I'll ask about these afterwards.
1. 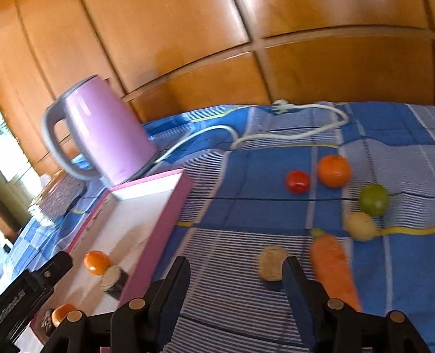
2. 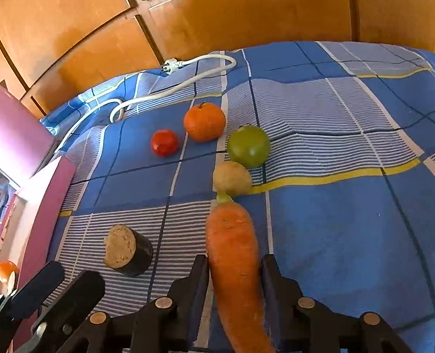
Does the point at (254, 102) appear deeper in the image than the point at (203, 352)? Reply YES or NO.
YES
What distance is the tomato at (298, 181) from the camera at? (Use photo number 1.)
The tomato at (298, 181) is at a depth of 23.6 cm.
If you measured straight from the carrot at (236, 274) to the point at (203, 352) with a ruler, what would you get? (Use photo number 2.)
The estimated distance from the point at (203, 352) to the carrot at (236, 274) is 5.0 cm.
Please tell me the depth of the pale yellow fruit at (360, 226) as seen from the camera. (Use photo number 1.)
The pale yellow fruit at (360, 226) lies at roughly 15.9 cm from the camera.
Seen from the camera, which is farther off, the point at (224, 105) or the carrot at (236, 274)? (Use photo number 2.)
From the camera's viewpoint, the farther of the point at (224, 105) and the carrot at (236, 274) is the point at (224, 105).
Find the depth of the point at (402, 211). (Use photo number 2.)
The camera is separated from the point at (402, 211) by 10.5 cm.
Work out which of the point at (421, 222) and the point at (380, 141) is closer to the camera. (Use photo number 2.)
For the point at (421, 222) versus the point at (380, 141), closer to the camera is the point at (421, 222).
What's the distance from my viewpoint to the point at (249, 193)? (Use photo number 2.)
Seen from the camera, the point at (249, 193) lies at a depth of 15.5 cm.
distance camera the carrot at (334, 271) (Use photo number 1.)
The carrot at (334, 271) has a depth from the camera of 13.3 cm.
